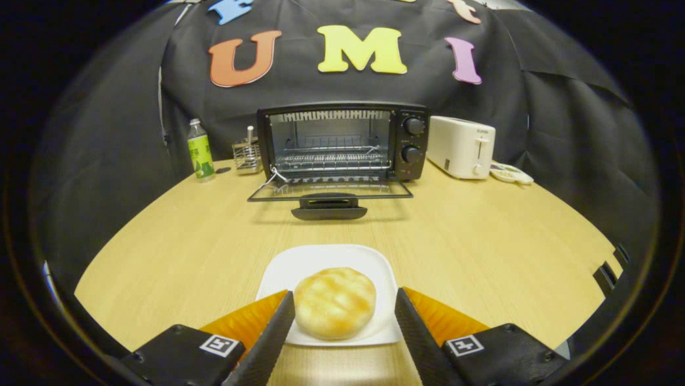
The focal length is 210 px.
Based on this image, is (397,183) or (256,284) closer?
(256,284)

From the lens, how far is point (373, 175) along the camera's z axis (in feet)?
1.446

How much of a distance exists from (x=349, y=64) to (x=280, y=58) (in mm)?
265

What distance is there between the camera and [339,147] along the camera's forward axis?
576 millimetres

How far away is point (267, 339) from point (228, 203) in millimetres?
392

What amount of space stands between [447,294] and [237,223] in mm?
333

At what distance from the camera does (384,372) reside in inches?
4.01

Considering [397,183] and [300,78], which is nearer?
[397,183]

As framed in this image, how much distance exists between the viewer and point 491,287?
17.5cm

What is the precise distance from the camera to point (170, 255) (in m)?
0.240

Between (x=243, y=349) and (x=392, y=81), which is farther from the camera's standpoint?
(x=392, y=81)

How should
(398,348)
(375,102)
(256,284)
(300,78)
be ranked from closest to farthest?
(398,348) < (256,284) < (375,102) < (300,78)

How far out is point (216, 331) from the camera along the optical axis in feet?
0.236

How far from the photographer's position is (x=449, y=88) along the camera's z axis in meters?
0.703

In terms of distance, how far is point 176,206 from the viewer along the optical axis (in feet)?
1.345

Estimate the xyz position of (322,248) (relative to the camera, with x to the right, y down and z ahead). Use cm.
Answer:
(-2.5, 7.7, 25.5)

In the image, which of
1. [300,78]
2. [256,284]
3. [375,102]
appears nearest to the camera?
[256,284]

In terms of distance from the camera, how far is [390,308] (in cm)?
16.5

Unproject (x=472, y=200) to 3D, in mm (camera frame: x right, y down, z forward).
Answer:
(267, 12, 386)

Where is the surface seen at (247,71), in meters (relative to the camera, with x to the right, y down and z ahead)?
(-0.363, -0.551, 0.641)

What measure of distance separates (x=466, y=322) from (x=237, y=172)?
0.611m

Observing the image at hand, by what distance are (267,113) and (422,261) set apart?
0.386 meters

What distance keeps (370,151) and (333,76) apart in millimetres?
415
